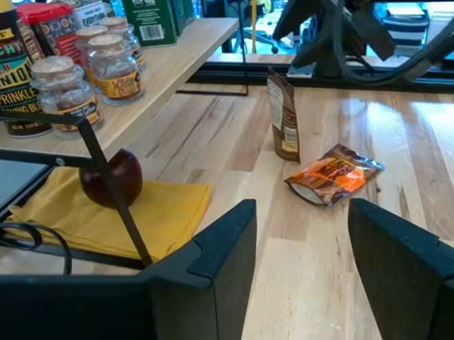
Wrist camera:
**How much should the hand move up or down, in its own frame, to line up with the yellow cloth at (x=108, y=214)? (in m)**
0.142 down

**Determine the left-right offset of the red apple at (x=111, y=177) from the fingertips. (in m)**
0.140 to the left

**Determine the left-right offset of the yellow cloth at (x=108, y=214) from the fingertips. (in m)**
0.206 to the left

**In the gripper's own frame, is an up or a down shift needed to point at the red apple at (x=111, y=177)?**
down

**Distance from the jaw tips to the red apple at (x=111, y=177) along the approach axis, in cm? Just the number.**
15.3

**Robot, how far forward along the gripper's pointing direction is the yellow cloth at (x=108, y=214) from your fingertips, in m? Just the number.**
0.257

